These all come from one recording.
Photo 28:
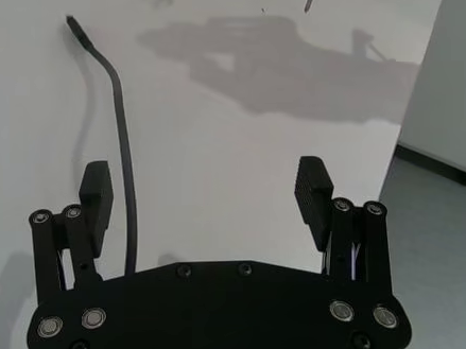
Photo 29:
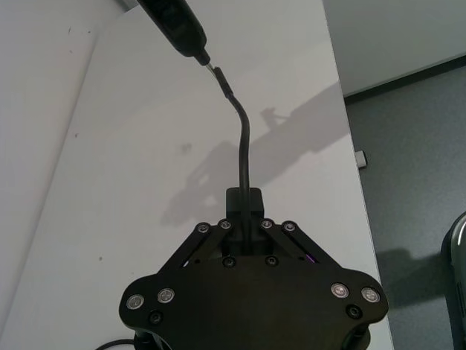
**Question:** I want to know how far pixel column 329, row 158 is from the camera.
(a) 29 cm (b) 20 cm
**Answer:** (a) 29 cm

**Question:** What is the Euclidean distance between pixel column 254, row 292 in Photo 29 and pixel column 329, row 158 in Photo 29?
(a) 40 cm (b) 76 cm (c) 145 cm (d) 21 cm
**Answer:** (d) 21 cm

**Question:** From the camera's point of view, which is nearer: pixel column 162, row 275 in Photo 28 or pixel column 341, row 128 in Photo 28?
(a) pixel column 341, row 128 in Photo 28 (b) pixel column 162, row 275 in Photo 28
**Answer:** (b) pixel column 162, row 275 in Photo 28

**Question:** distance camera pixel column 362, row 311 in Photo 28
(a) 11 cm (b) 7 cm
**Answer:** (a) 11 cm

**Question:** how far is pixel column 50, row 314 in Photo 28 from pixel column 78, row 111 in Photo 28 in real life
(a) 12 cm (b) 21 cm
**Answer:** (b) 21 cm

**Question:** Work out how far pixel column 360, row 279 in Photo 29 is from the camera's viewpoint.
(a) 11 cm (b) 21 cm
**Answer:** (a) 11 cm

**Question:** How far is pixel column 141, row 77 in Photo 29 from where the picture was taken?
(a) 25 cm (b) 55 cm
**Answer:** (b) 55 cm

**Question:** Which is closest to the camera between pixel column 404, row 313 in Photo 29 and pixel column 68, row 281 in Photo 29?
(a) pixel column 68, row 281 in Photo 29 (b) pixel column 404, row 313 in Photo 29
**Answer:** (a) pixel column 68, row 281 in Photo 29

